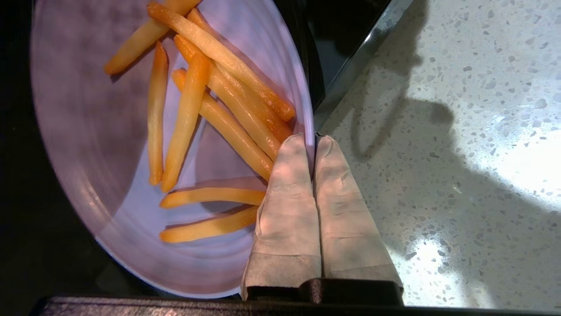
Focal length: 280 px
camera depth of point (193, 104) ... 167 mm
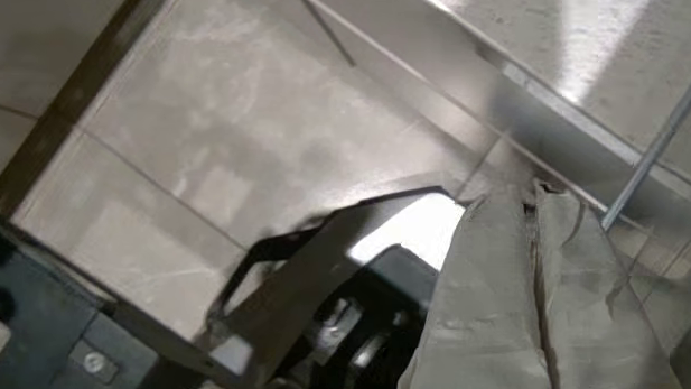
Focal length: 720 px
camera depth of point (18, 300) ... 455 mm
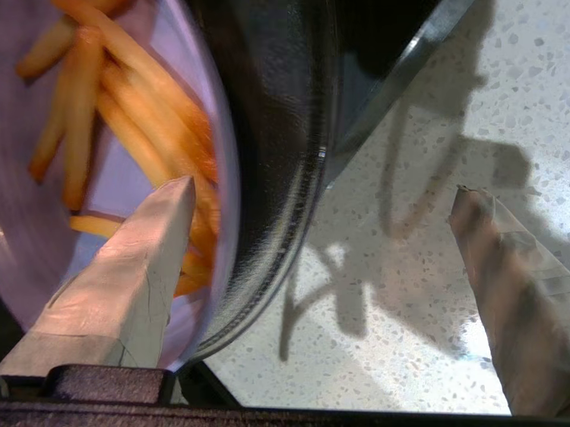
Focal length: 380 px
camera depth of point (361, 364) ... 203 mm
